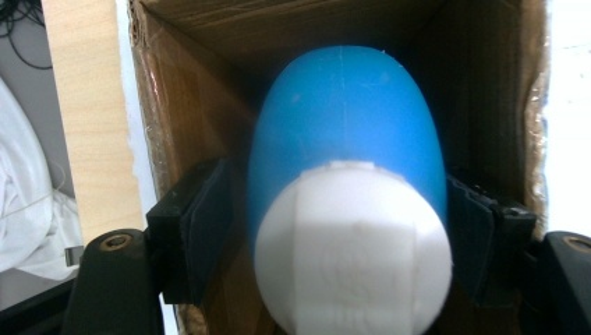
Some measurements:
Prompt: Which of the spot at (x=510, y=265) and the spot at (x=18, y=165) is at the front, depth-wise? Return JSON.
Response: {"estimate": "spot at (x=510, y=265)"}

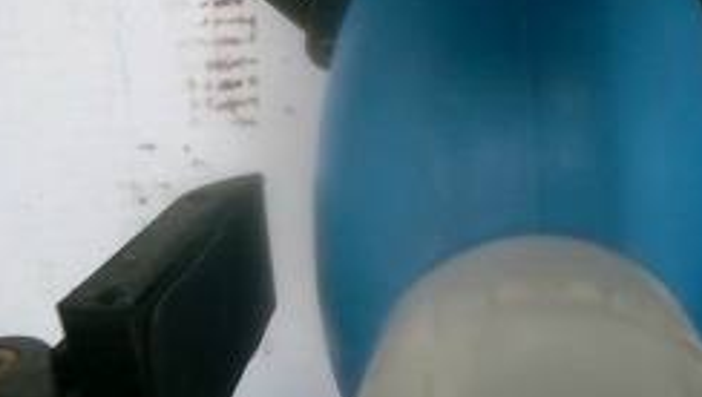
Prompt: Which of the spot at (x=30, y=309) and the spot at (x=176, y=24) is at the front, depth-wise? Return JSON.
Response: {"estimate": "spot at (x=176, y=24)"}

